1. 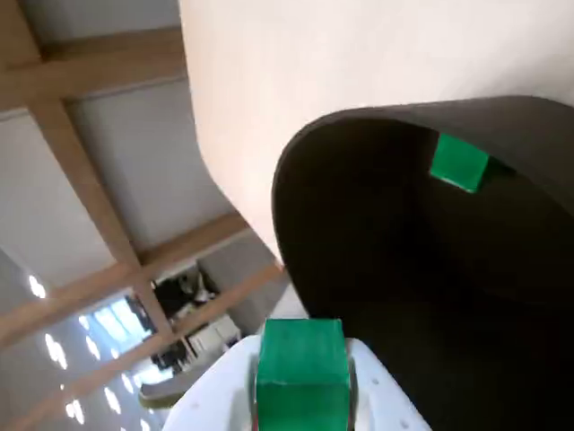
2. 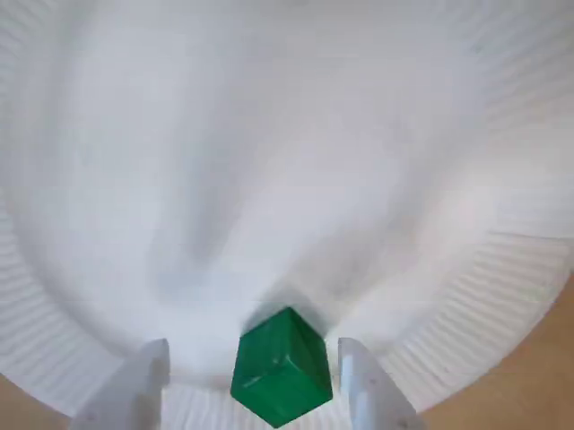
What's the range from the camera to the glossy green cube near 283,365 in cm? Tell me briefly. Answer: About 9.6 cm from the camera.
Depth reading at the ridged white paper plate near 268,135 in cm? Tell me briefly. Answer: 8.8 cm or so.
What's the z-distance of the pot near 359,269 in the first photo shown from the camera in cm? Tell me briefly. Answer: I'd estimate 16.8 cm.
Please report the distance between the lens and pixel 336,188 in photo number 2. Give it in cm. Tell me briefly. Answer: 9.5 cm from the camera.
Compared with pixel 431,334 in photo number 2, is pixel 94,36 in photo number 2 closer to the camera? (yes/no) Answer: Yes
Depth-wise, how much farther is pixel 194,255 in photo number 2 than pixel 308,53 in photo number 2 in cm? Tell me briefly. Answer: Around 2.0 cm, I think.
